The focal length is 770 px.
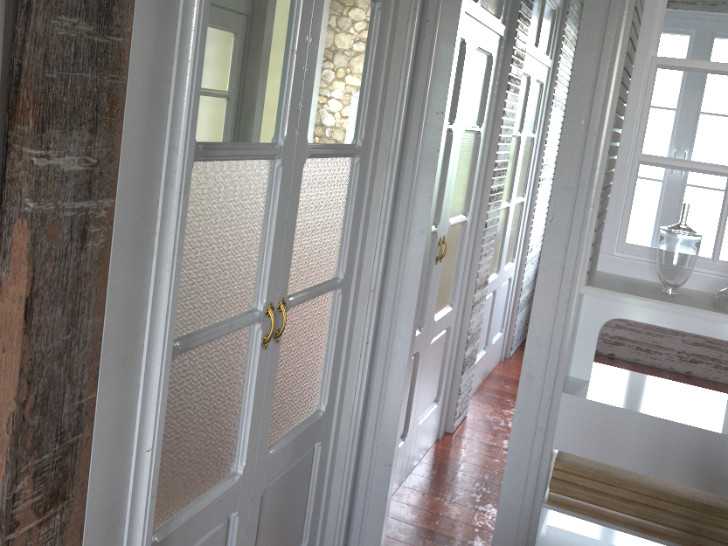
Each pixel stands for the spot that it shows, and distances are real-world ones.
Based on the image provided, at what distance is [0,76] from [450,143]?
2388mm

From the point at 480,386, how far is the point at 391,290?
2.58m

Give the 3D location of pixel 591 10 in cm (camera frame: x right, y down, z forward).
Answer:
(68, -79, 226)

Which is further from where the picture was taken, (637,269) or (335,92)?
(637,269)

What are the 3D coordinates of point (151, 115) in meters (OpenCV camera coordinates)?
(-0.36, -0.27, 1.29)

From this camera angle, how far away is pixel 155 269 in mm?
1387

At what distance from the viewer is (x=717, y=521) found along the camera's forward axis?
237cm

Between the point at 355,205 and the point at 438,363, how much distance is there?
1680 mm

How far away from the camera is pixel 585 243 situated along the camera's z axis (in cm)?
238

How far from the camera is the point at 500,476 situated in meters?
3.81

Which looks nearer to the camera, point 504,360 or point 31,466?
point 31,466

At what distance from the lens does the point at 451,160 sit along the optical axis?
3292mm

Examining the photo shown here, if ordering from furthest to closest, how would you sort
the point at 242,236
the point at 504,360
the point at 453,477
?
the point at 504,360 → the point at 453,477 → the point at 242,236

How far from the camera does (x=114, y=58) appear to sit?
3.85 ft

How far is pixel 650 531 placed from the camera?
2449 mm

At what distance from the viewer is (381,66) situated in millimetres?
2329

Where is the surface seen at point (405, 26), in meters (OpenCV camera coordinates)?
(0.13, -0.76, 2.33)

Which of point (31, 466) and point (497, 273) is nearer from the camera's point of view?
point (31, 466)

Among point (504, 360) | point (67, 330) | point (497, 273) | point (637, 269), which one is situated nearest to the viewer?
point (67, 330)

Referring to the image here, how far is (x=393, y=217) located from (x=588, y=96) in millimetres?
733

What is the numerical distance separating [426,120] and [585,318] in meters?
0.85

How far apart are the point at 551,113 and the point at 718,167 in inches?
117

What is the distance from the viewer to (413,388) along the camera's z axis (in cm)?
348
